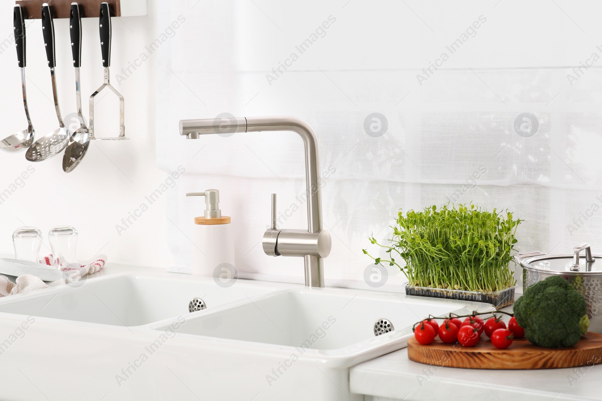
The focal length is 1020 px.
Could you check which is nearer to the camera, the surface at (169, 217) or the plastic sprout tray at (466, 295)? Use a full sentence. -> Of the surface at (169, 217) and the plastic sprout tray at (466, 295), the camera is closer to the plastic sprout tray at (466, 295).
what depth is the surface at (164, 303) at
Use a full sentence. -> From the lens, the surface at (164, 303) is about 187.3 cm away.
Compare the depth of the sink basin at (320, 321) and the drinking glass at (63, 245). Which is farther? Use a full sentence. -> When the sink basin at (320, 321) and the drinking glass at (63, 245) are compared by camera distance, the farther is the drinking glass.
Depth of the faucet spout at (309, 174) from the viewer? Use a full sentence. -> The camera is separated from the faucet spout at (309, 174) by 174.2 cm.
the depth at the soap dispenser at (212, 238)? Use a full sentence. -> The camera sees the soap dispenser at (212, 238) at a depth of 186.7 cm.
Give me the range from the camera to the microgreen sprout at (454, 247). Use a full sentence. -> From the lens, the microgreen sprout at (454, 247) is about 159.3 cm away.
